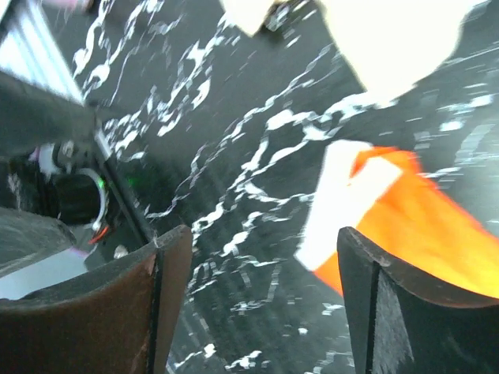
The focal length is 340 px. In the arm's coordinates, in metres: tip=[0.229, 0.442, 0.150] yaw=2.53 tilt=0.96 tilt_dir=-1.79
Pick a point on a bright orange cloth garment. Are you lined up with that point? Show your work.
Bright orange cloth garment: pixel (418, 225)
Spot straight below the gripper: (343, 215)
Offset right in the picture ≈ 0.052 m
Offset up in the picture ≈ -0.004 m
Picture right, in the arm's axes = (cos(yaw), sin(yaw)) = (cos(2.53), sin(2.53)) = (-0.819, 0.574)
Picture up, in the arm's axes = (-sin(yaw), cos(yaw)) = (-0.574, -0.819)
Move = offset right × picture right + offset up × picture up = 0.052 × (-0.819, 0.574) + (-0.004) × (-0.574, -0.819) = (-0.040, 0.033) m
New position = tip + move = (0.229, 0.442) + (-0.040, 0.033) = (0.189, 0.475) m
Distance to move = √((-0.040)² + 0.033²) = 0.052 m
Lined up (within 0.02 m)? 0.052 ≥ 0.02, so no
